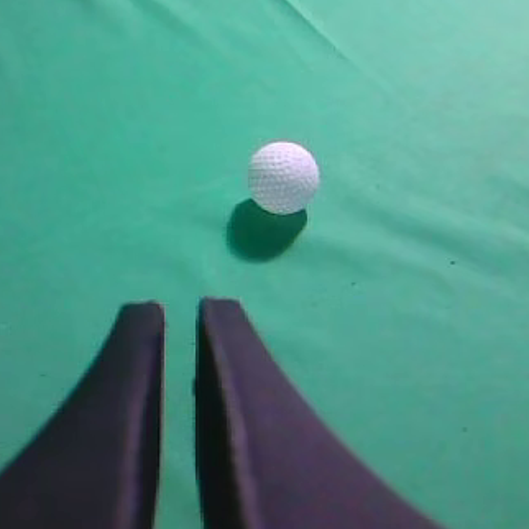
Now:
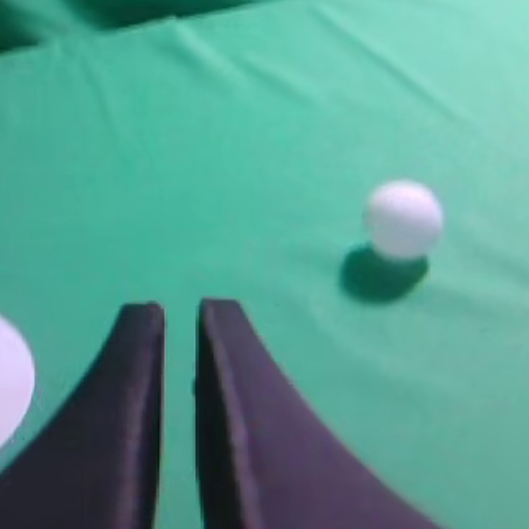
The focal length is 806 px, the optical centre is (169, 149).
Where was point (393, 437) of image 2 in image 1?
hidden
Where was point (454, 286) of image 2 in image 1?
[329, 238]
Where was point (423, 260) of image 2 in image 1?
[302, 214]
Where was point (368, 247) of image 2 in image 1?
[253, 203]
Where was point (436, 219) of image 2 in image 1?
[313, 174]
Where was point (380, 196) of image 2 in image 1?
[262, 158]
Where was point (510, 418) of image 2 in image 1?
[374, 369]
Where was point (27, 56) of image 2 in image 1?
out of view
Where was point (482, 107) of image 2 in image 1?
[360, 37]
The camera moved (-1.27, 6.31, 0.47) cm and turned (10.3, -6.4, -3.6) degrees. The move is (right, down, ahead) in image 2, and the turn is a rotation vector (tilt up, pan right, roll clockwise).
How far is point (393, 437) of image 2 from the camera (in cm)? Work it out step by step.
Same point in image 1: hidden, so can't triangulate
Depth ≈ 32.8 cm
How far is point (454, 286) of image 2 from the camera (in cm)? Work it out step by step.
Same point in image 1: (329, 238)
Lens distortion: small
Without the rotation = (329, 238) rotated by (-10.3, 6.4, 3.6) degrees = (422, 408)
Disparity in y = 408 - 286 = 122 px
Pixels from centre = 408 - 149 = 259 px
Depth = (focal length · move down - pixels from centre · move ahead) / disparity = (806 · 6.31 - 259 · 0.47) / 122 = (5085.86 - 121.73) / 122 = 4964.13 / 122 = 40.7 cm
